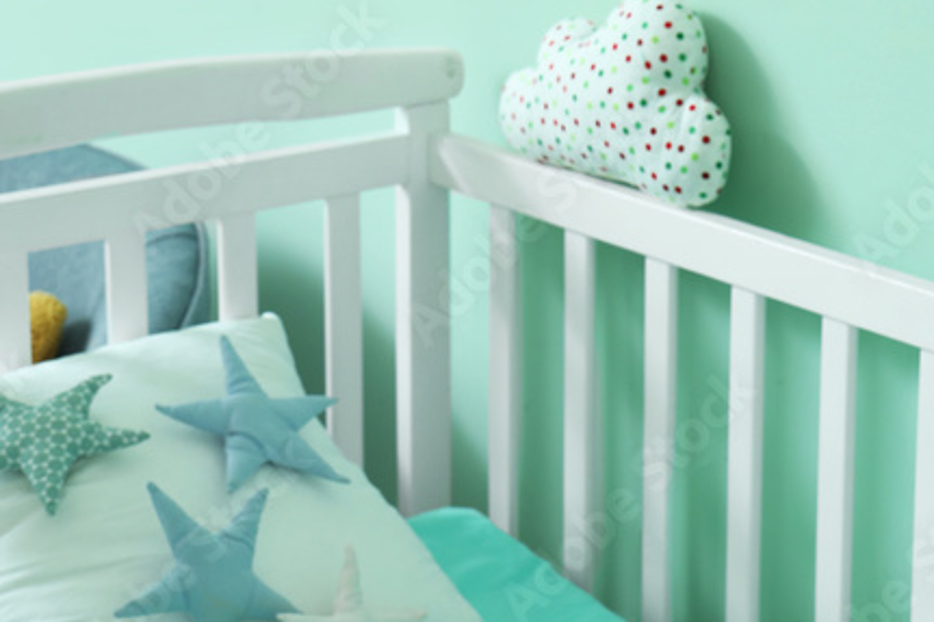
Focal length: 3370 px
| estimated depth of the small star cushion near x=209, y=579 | 96 in |
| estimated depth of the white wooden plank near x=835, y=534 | 100 in |
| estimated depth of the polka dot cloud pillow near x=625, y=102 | 103 in |
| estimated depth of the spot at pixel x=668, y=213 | 103 in |
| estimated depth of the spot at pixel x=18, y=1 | 134 in |
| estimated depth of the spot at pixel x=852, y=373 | 98 in |
